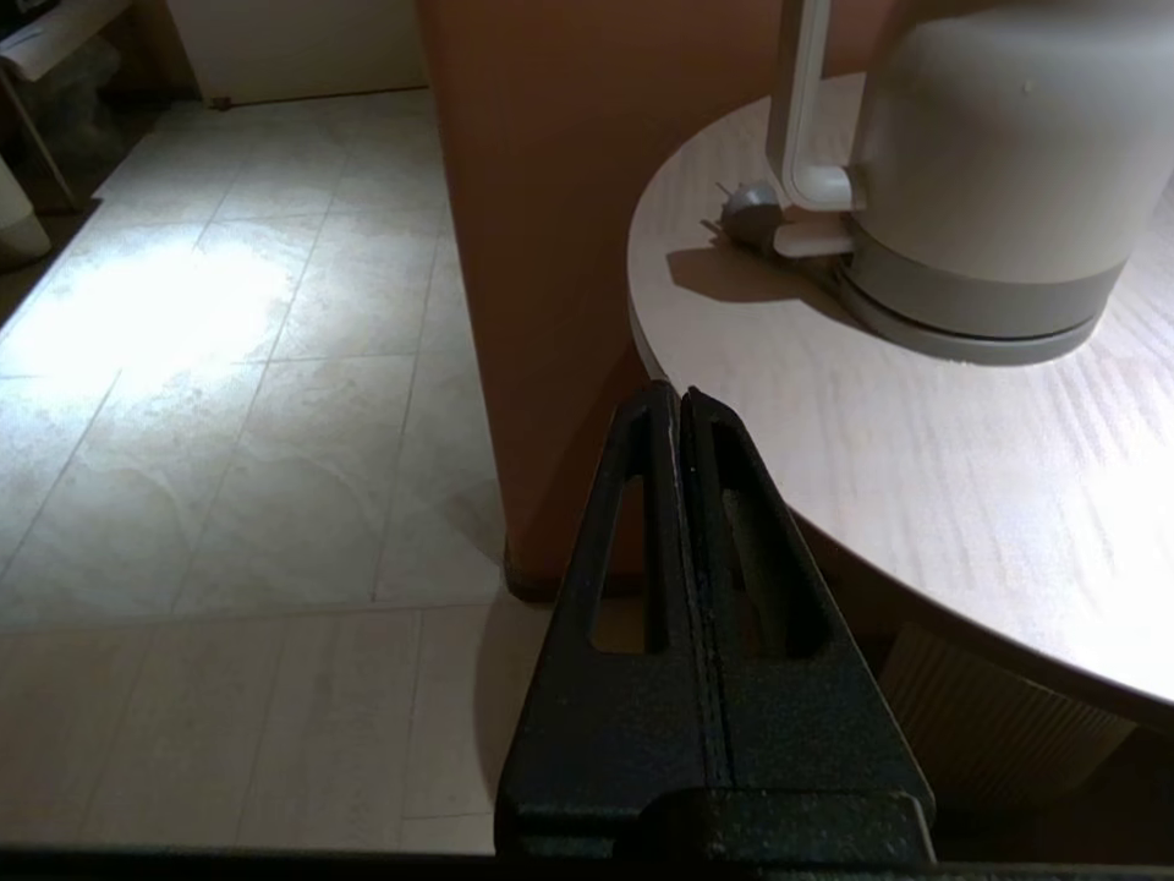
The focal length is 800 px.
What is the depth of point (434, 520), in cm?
137.2
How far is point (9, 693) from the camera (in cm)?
117.8
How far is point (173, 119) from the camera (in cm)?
260.6
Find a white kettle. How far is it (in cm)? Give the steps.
Pixel: (1035, 96)
Endpoints: (779, 181), (1167, 181)
Span in the image = 1167 - 779 = 388 px
Real span ~ 16.9 cm
Depth = focal length * real span / span in the image = 800 * 16.9 / 388 = 34.8 cm
